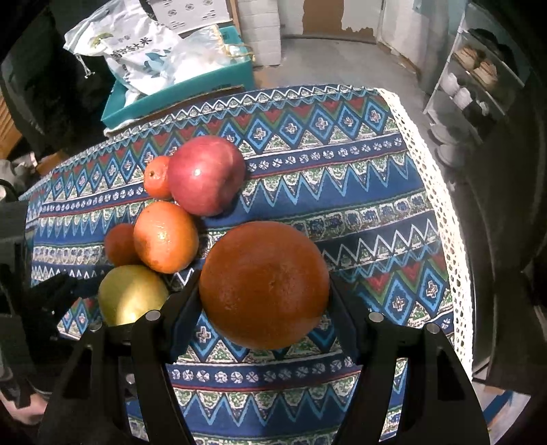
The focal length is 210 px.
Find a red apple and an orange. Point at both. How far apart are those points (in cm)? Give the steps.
Red apple: pixel (205, 172), depth ≈ 15.4 cm
Orange: pixel (166, 233), depth ≈ 15.4 cm
Gap across the image ≈ 5.7 cm
Depth gap = 15.4 - 15.4 = 0.0 cm
Straight-line distance = √(gap across the image² + depth gap²) = √(5.7² + 0.0²) = 5.7 cm
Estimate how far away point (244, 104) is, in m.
0.232
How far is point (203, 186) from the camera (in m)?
0.157
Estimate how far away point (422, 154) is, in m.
0.179
